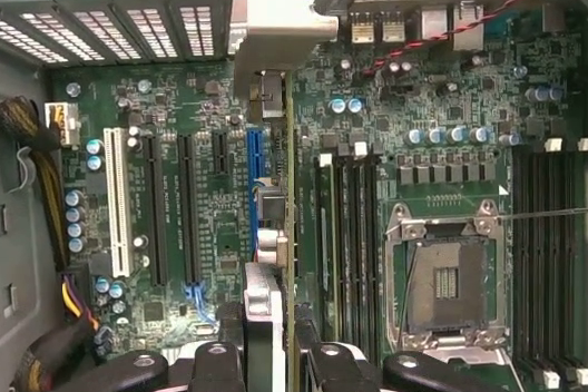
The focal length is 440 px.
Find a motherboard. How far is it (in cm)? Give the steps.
Position in the image: (422, 148)
Edge pixels: (72, 263), (574, 207)
Span in pixels = sqrt((574 - 72)^2 + (263 - 207)^2) = 505 px
True span ≈ 31.1 cm
Distance from the camera = focal length * true span / span in pixels = 440 * 31.1 / 505 = 27.1 cm
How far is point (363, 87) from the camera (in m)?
0.264
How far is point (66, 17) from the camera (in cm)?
16.8
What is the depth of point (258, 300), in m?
0.137
